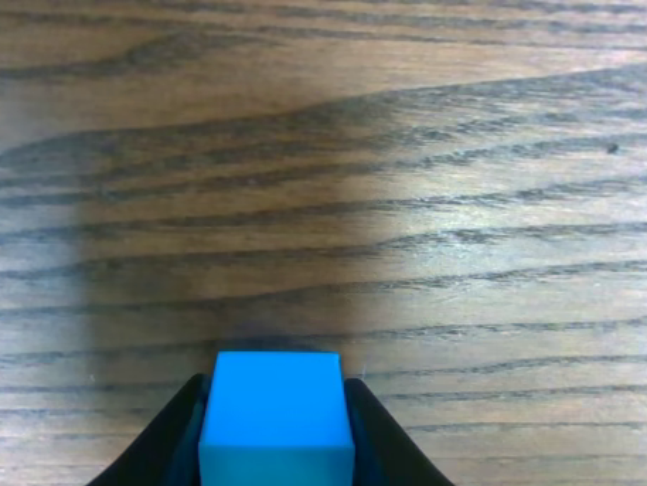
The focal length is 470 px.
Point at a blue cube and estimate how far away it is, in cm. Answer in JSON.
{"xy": [278, 447], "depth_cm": 7.4}
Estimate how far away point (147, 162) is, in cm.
8.2
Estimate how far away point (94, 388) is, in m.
0.10
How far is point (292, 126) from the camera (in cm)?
8.0
